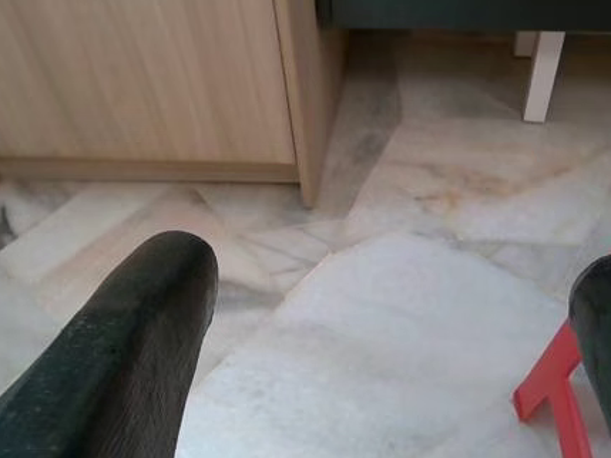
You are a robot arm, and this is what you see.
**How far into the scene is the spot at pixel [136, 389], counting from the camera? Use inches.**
2.7in

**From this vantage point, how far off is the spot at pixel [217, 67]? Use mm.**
762mm

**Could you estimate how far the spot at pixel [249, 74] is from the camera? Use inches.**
29.9in

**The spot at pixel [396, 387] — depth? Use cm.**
67.9cm

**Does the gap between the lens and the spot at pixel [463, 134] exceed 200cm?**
no

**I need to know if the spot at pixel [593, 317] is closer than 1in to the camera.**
no

